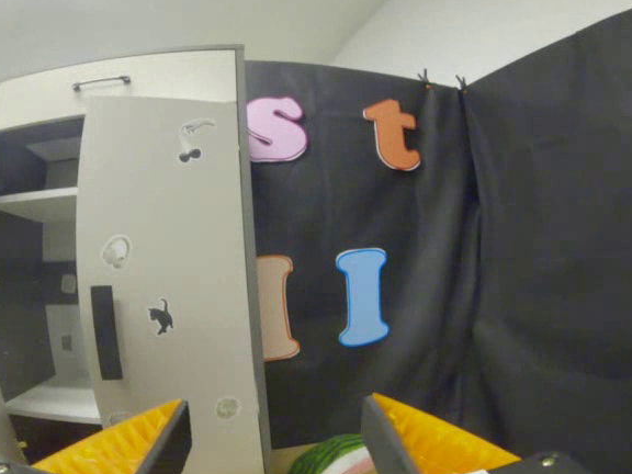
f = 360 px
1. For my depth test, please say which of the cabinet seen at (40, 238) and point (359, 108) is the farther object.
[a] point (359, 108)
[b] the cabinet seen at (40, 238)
a
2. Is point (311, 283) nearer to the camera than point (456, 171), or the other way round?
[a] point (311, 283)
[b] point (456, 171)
a
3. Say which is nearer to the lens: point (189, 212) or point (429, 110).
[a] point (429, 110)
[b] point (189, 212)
b
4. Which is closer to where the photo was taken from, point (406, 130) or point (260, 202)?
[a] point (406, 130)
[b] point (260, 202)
b
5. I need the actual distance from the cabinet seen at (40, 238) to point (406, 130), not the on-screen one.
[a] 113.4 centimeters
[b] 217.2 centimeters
a
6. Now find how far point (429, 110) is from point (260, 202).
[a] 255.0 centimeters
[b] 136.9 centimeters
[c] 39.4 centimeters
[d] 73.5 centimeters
d
